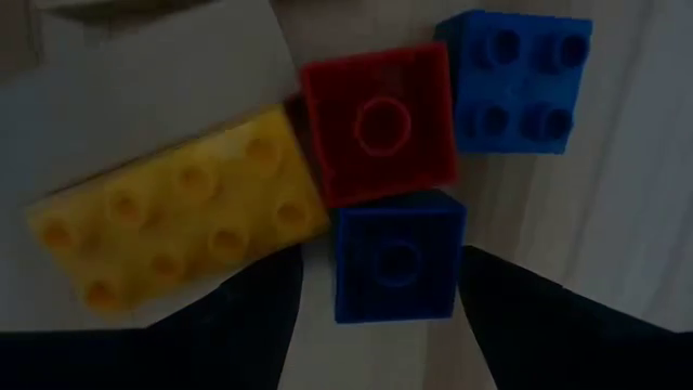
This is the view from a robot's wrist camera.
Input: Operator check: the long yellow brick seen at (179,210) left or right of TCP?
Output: For the long yellow brick seen at (179,210), it's left.
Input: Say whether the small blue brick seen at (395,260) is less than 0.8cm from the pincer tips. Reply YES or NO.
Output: NO
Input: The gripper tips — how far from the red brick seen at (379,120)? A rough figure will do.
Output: That's about 5cm.
